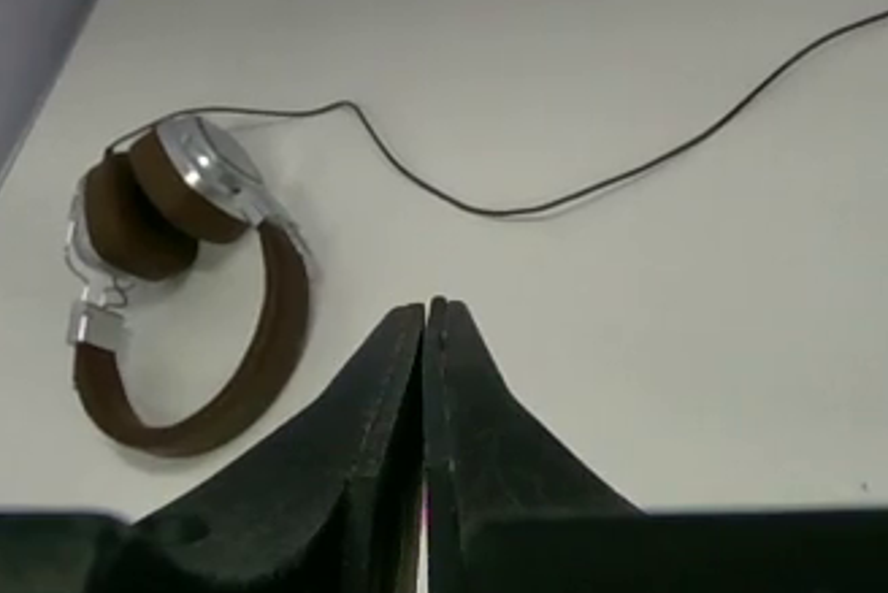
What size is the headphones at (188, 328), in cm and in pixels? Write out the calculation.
Real size ≈ 18.6 cm
Edges: (188, 115), (188, 456)
Size in pixels = 456 - 115 = 341 px
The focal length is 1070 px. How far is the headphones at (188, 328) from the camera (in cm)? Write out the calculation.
Distance = focal length × real size / size in pixels = 1070 × 18.6 / 341 = 58.4 cm
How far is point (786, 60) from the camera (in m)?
0.51
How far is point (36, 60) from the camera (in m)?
0.89
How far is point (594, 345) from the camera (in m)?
0.49
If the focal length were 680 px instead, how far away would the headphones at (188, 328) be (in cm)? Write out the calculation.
Distance = focal length × real size / size in pixels = 680 × 18.6 / 341 = 37.1 cm
